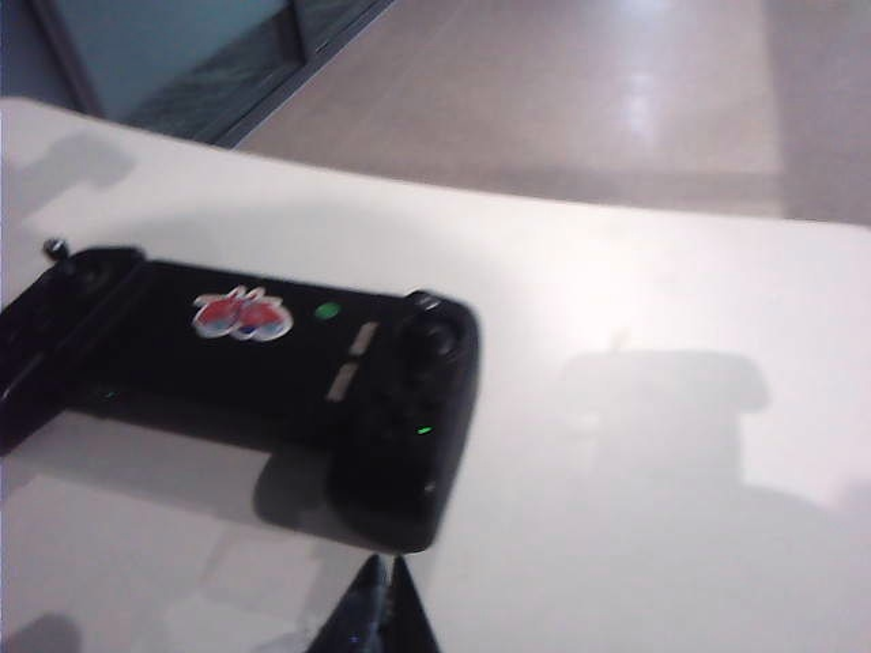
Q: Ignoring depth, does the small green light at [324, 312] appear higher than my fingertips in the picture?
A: yes
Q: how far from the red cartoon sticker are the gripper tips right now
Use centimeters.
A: roughly 20.4 cm
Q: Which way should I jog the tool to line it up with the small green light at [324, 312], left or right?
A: left
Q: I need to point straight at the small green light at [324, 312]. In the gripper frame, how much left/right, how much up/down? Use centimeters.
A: left by 4.8 cm, then down by 5.8 cm
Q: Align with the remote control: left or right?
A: left
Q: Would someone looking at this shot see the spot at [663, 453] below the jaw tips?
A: no
